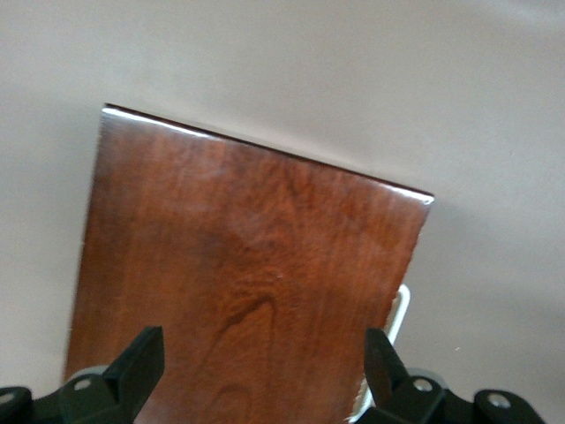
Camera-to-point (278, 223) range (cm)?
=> approximately 26.6 cm
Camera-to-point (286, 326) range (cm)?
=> approximately 28.3 cm
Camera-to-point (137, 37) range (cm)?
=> approximately 44.0 cm
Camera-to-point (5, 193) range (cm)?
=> approximately 49.0 cm
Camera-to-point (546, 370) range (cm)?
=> approximately 51.3 cm
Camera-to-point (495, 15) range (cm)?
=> approximately 41.8 cm
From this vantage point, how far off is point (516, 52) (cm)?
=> approximately 42.6 cm
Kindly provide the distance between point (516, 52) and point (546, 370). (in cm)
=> approximately 45.9 cm
